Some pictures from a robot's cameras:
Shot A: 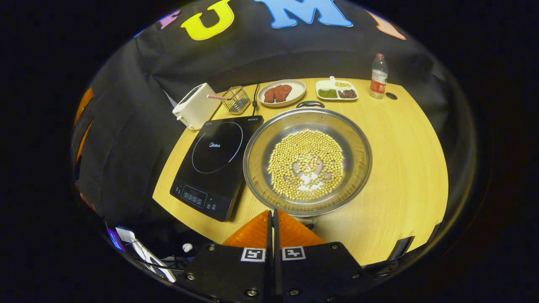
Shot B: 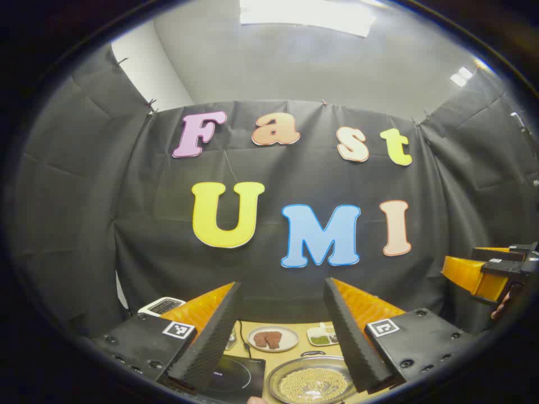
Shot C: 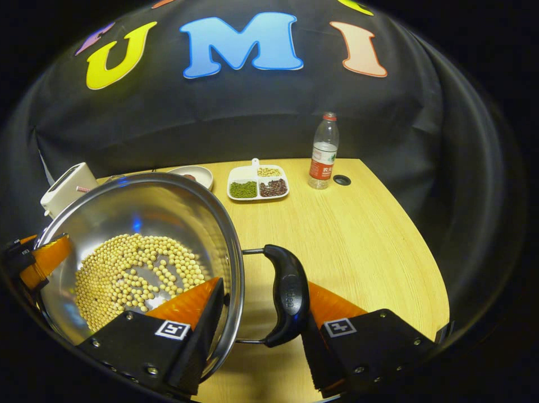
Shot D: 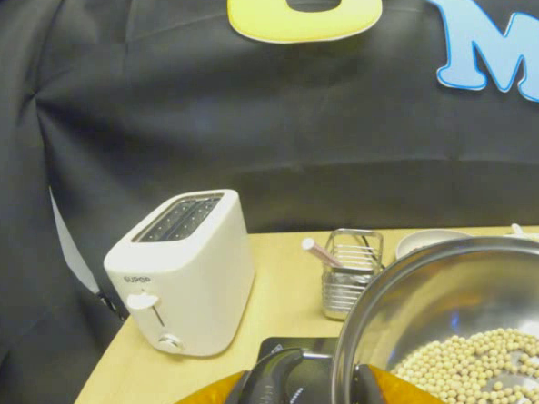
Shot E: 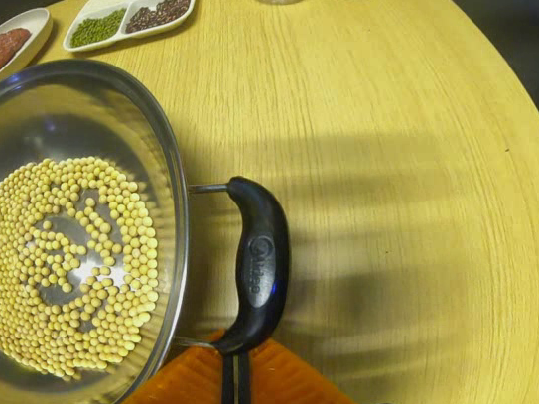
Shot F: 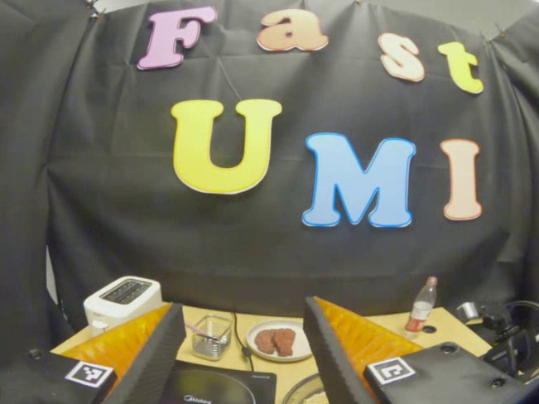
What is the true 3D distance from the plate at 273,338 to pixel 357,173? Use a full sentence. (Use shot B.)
As the crow flies, the plate at 273,338 to pixel 357,173 is 972 mm.
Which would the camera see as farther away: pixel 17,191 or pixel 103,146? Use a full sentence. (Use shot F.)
Of the two, pixel 17,191 and pixel 103,146, the farther is pixel 103,146.
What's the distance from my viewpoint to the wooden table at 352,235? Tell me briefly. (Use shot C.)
The wooden table at 352,235 sits 345 mm from the camera.
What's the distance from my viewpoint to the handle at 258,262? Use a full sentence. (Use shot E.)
The handle at 258,262 appears at a camera distance of 118 mm.
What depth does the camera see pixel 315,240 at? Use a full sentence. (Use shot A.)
The distance from the camera to pixel 315,240 comes out to 79 mm.
